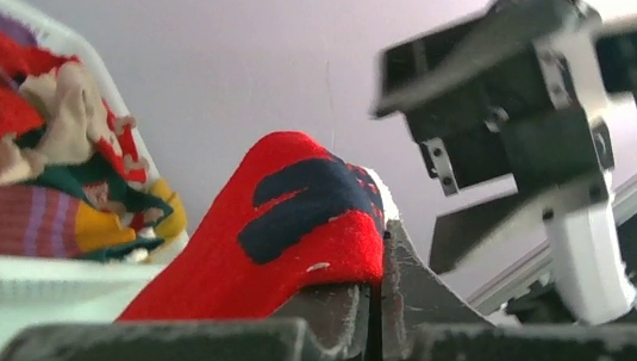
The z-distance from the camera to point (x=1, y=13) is 56.8 cm.
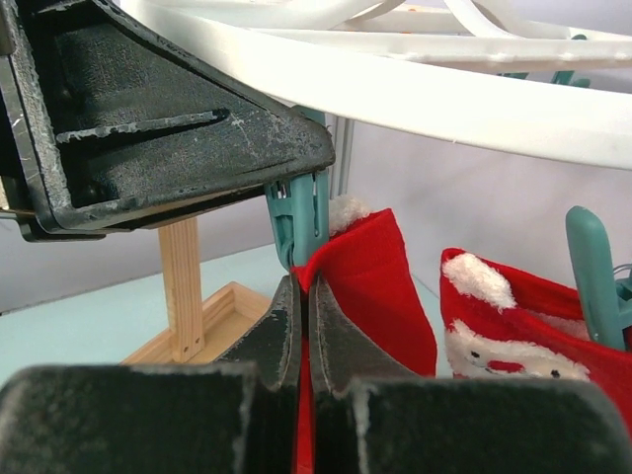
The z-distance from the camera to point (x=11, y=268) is 68.5 cm.
